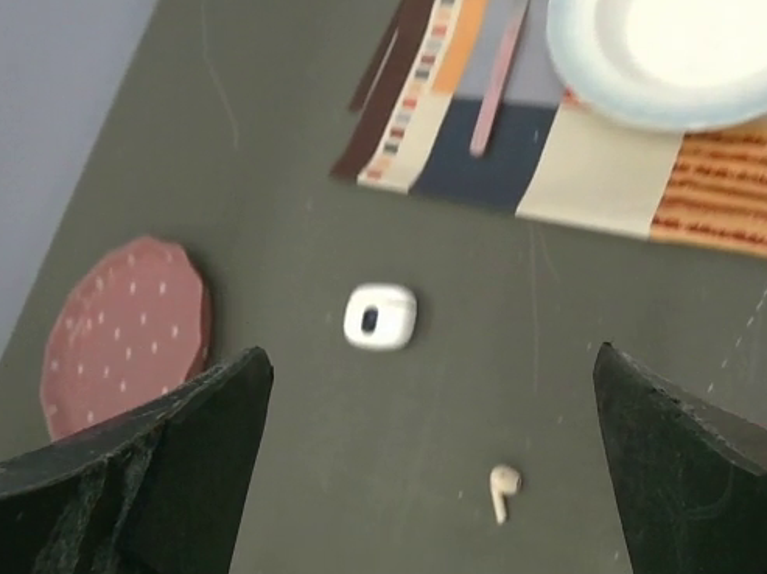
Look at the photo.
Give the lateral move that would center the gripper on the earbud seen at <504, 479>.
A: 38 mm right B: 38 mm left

A

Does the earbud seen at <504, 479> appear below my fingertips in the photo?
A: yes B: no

A

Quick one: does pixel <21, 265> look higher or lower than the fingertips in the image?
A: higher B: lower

A

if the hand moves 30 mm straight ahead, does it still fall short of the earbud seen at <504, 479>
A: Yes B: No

A

